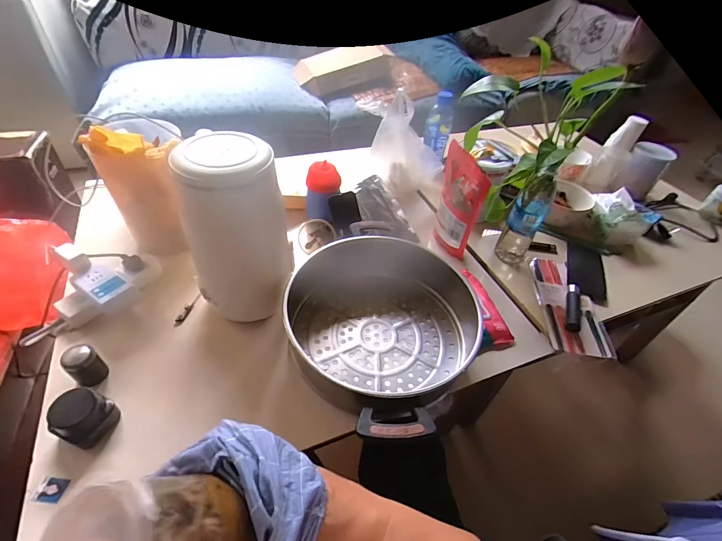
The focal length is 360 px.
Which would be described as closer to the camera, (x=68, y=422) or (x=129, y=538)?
(x=129, y=538)

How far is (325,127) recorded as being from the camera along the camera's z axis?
5.431 ft

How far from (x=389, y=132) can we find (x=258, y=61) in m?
1.514

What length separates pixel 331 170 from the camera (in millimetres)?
772

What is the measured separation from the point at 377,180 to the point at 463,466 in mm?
818

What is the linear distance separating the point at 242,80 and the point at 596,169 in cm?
151.4

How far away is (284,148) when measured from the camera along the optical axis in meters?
1.680

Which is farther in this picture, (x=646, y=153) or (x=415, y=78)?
(x=415, y=78)

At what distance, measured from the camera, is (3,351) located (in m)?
0.770

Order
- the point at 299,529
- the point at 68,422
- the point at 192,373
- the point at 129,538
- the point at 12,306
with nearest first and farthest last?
the point at 129,538 → the point at 299,529 → the point at 68,422 → the point at 192,373 → the point at 12,306

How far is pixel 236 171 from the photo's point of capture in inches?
18.44

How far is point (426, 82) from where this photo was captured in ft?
5.543

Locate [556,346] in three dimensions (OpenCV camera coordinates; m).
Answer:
(0.354, 0.138, 0.650)

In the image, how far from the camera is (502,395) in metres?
1.186

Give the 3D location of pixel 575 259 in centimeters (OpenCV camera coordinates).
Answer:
(55.1, -2.7, 92.0)

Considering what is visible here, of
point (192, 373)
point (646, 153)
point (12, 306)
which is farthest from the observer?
point (646, 153)

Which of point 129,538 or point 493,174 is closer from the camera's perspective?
point 129,538

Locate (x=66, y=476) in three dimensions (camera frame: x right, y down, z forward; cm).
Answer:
(-37.5, 26.2, 45.6)

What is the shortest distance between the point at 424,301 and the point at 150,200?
53.7 centimetres

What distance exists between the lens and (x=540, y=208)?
0.698 metres

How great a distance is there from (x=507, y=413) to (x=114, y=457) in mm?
1112

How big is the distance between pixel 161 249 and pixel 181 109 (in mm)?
1043

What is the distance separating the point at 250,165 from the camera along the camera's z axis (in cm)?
47.3
